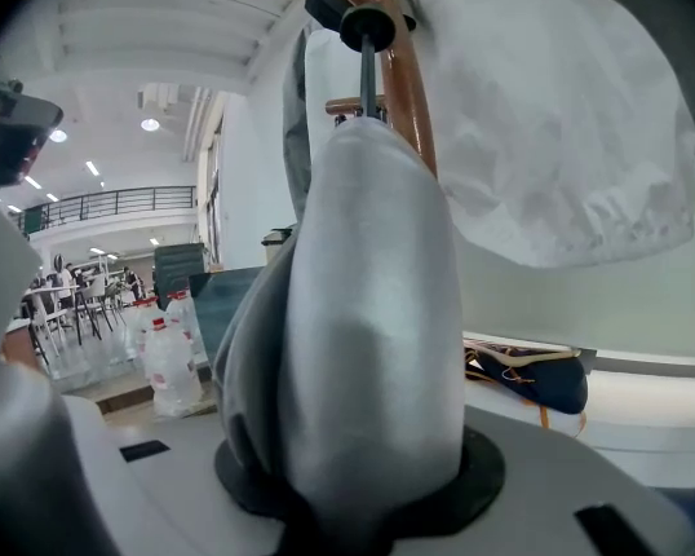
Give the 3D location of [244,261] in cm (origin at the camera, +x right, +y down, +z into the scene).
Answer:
(-95.8, -16.0, 172.6)

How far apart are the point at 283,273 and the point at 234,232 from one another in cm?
222.3

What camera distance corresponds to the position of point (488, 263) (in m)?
0.535

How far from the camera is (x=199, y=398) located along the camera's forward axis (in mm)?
853

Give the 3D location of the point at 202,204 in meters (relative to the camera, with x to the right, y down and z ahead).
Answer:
(-3.876, -1.994, 4.480)

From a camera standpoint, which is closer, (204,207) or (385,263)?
(385,263)

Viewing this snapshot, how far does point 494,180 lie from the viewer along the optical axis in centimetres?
12.6

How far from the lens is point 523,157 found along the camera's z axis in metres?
0.102

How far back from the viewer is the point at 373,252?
0.205ft

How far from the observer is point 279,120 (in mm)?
1037

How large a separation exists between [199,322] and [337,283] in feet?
1.963

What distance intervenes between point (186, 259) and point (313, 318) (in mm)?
2145

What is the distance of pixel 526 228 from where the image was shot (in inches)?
4.53

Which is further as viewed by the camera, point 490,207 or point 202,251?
point 202,251

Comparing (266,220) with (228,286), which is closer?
(228,286)

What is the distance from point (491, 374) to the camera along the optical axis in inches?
18.17

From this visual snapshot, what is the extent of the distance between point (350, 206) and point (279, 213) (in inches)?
45.87

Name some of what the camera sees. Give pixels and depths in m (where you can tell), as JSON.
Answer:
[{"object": "brown wooden rack", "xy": [402, 85]}, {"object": "folded umbrella", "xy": [341, 310], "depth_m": 0.058}]
